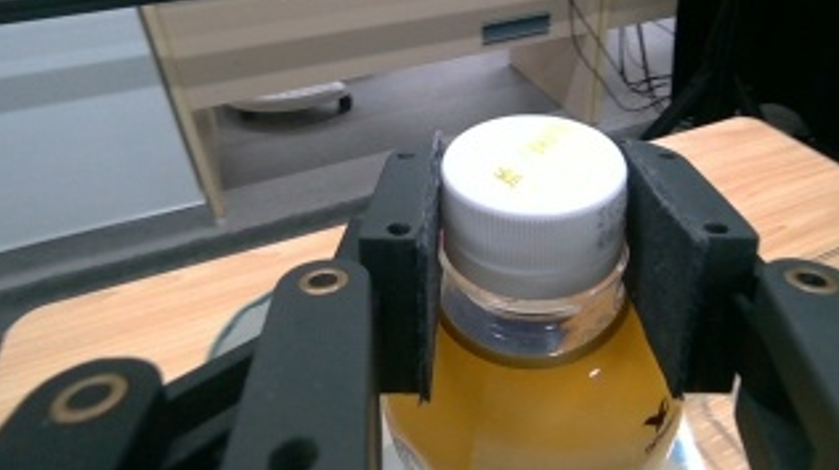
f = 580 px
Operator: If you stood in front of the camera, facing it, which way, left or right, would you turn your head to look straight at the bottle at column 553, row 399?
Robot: left
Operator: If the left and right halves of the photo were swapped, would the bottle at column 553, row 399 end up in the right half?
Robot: no
